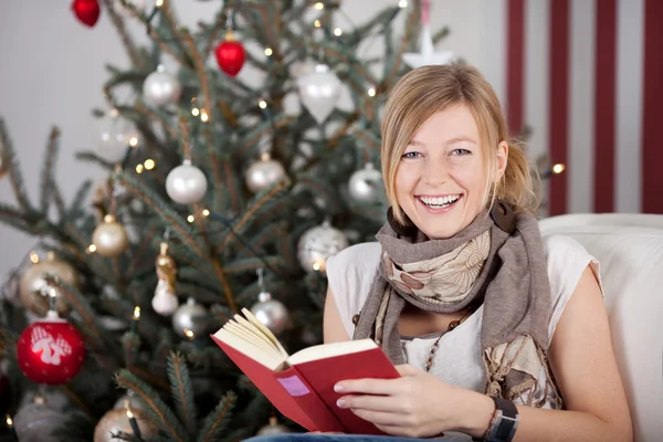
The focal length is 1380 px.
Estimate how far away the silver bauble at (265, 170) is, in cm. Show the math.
Endpoints: (248, 188), (278, 161)
Real size ≈ 8.0 cm
Size in pixels = √((278 − 248)² + (188 − 161)²) = 40 px
Distance = focal length × real size ÷ size in pixels = 1380 × 8.0 ÷ 40 = 276.0 cm
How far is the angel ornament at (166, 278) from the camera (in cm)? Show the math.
Endpoints: (164, 241), (164, 315)
Real size ≈ 14.3 cm
Size in pixels = 315 − 241 = 74 px
Distance = focal length × real size ÷ size in pixels = 1380 × 14.3 ÷ 74 = 266.7 cm
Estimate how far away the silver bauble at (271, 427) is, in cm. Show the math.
Endpoints: (256, 434), (289, 430)
Real size ≈ 6.2 cm
Size in pixels = √((289 − 256)² + (434 − 430)²) = 33 px
Distance = focal length × real size ÷ size in pixels = 1380 × 6.2 ÷ 33 = 259.3 cm
